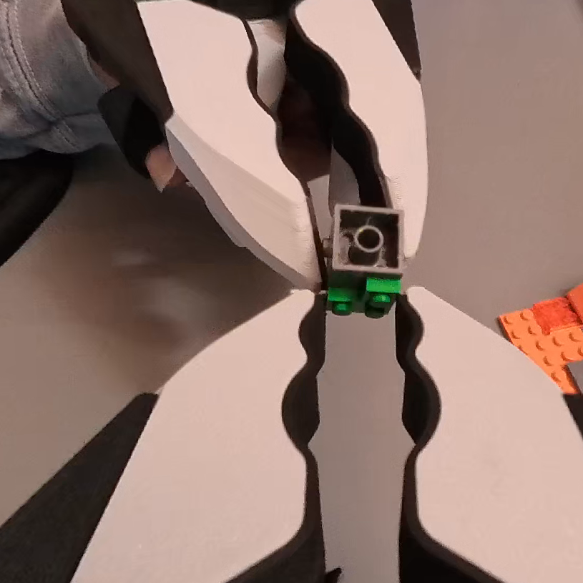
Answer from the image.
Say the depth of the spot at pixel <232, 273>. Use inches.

That's 11.1in.

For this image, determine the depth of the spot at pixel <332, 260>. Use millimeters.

Its depth is about 129mm.

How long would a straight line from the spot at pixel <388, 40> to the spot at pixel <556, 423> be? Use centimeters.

About 13.0cm.

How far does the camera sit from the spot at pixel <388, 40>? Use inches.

The camera is 6.8in from the spot at pixel <388, 40>.

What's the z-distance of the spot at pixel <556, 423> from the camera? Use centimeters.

8.3cm from the camera.

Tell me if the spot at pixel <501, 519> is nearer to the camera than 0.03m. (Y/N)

N

